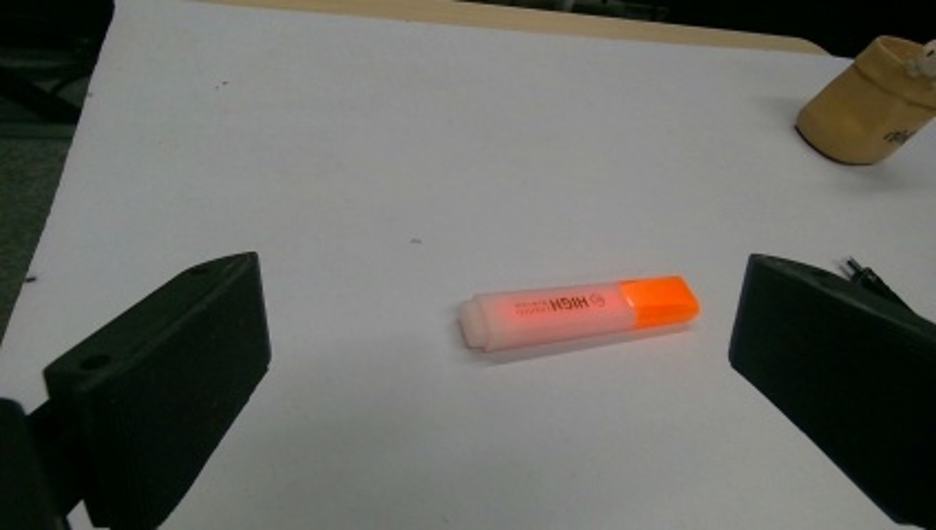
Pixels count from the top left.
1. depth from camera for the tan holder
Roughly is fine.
14 in
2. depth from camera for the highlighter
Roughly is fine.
8 in
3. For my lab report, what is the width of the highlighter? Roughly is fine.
1 in
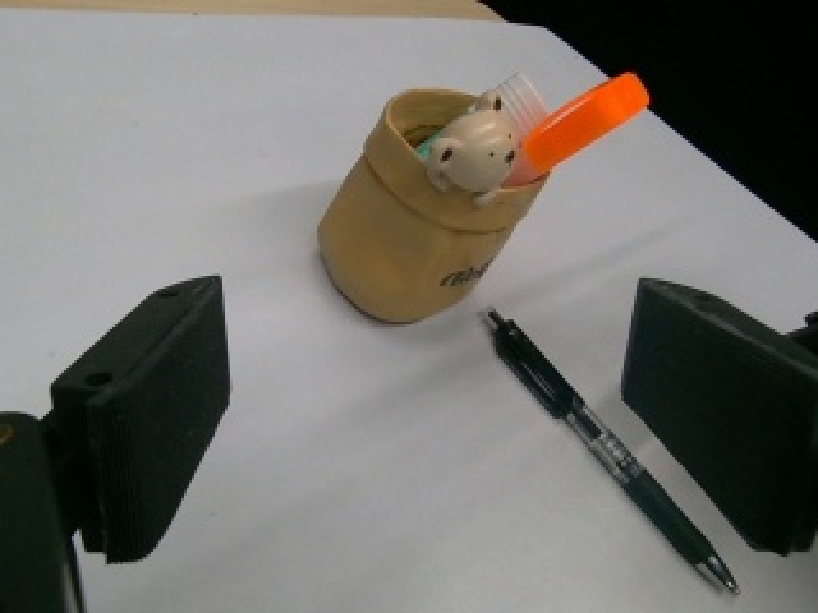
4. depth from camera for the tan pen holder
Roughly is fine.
8 in
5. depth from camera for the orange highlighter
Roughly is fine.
7 in
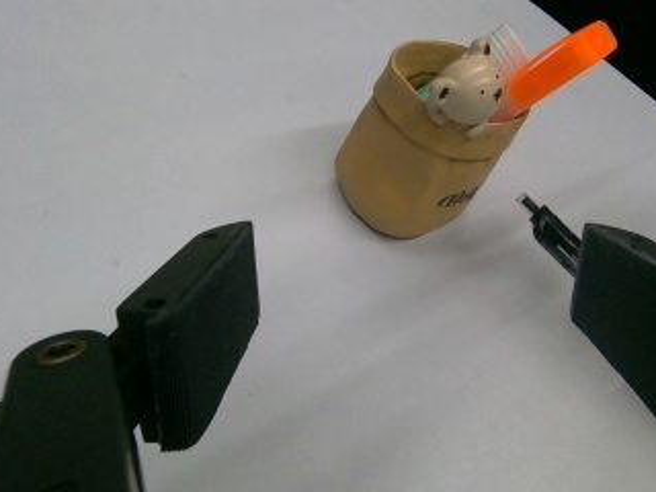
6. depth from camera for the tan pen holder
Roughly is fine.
8 in
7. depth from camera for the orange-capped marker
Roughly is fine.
7 in
